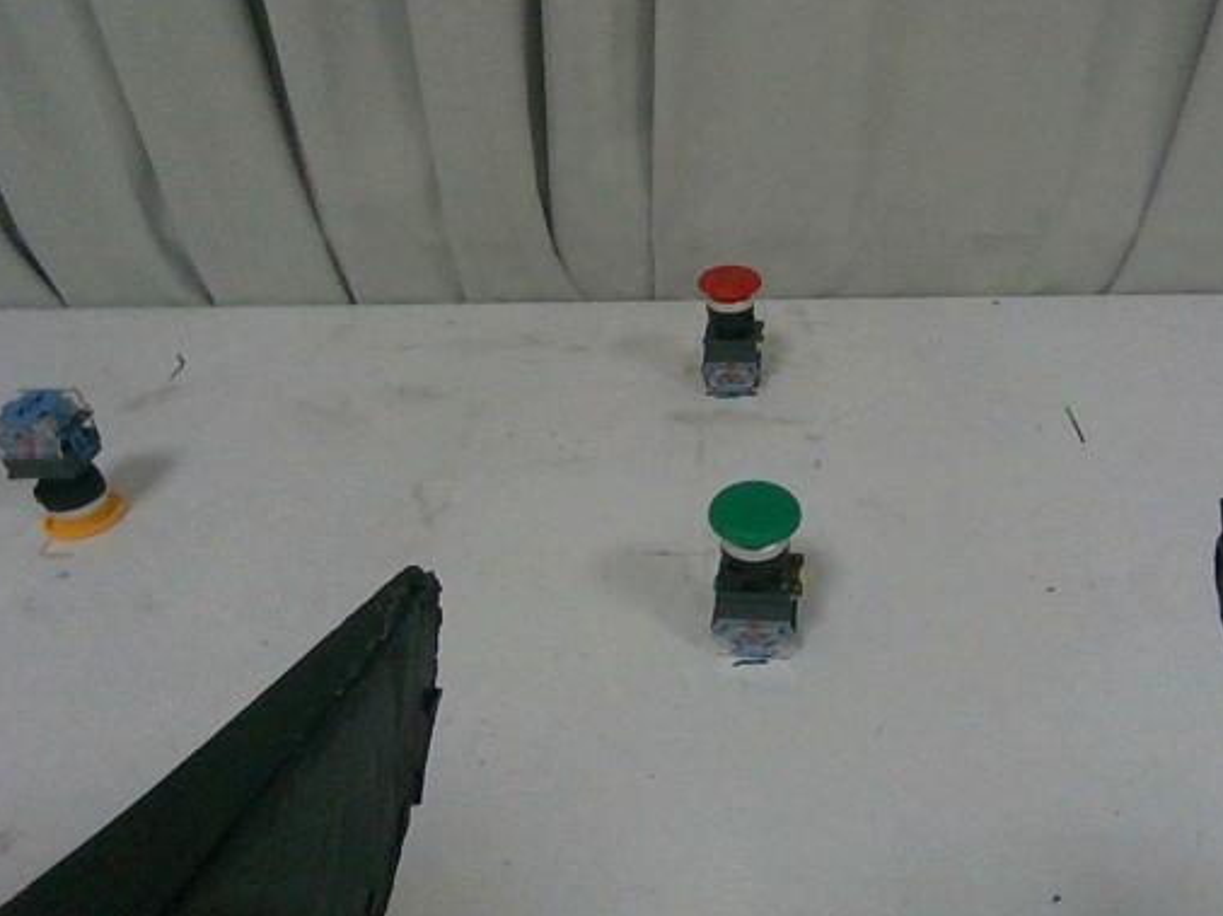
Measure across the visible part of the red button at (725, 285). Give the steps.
True span ≈ 3.6 cm
Endpoints: (699, 285), (760, 285)
Span in pixels = 760 − 699 = 61 px
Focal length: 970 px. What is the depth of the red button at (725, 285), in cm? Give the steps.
Depth = focal length × true span ÷ span in pixels = 970 × 3.6 ÷ 61 = 57.2 cm
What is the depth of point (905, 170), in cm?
64.6
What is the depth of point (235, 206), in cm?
67.0
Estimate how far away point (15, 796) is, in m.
0.380
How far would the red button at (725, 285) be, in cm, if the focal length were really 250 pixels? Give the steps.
Depth = focal length × true span ÷ span in pixels = 250 × 3.6 ÷ 61 = 14.8 cm
